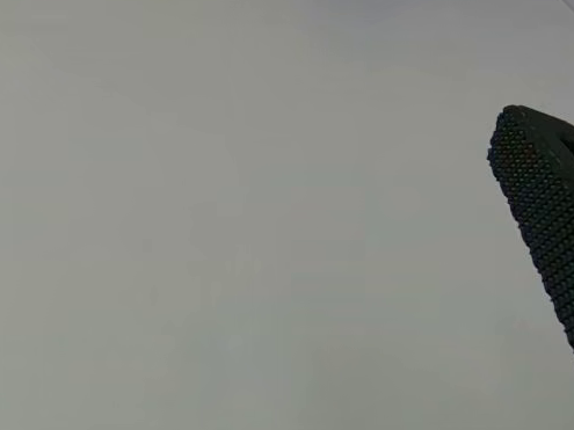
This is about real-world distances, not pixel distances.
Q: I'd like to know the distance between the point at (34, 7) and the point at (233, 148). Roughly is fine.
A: 7 in
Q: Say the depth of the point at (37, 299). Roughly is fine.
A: 11 in
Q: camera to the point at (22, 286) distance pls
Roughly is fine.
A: 11 in
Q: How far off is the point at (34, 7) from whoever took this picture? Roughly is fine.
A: 18 in
